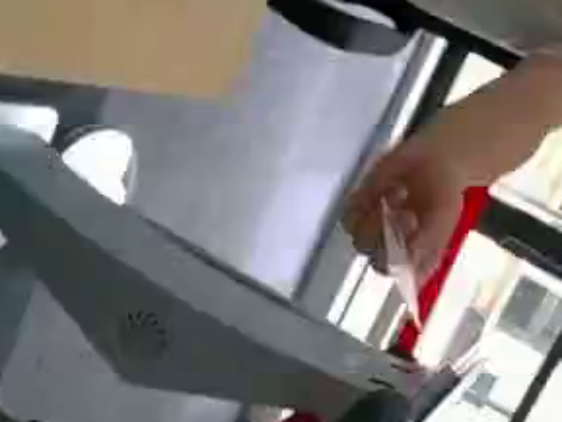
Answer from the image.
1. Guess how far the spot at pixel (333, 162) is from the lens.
approximately 3.43 m
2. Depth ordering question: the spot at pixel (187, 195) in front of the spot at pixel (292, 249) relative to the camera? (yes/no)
yes
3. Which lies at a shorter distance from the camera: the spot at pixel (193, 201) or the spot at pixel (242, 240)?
the spot at pixel (193, 201)
